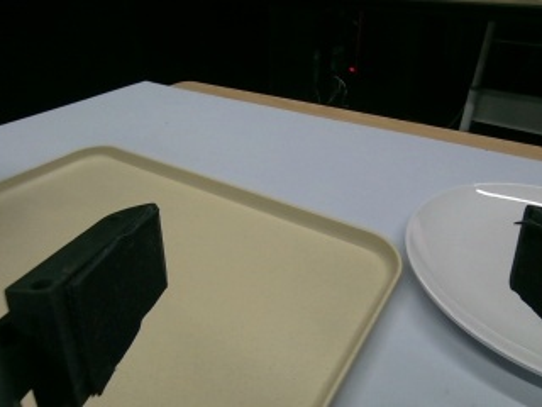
Estimate how far from the lens the plate is. 10 in.
depth of the tray at (226, 280) Approximately 10 in.
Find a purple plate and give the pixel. This photo doesn't show any purple plate.
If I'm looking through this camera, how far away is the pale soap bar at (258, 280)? This photo doesn't show any pale soap bar.
I'd like the distance from the camera to point (463, 177). The camera is 14 in from point (463, 177).
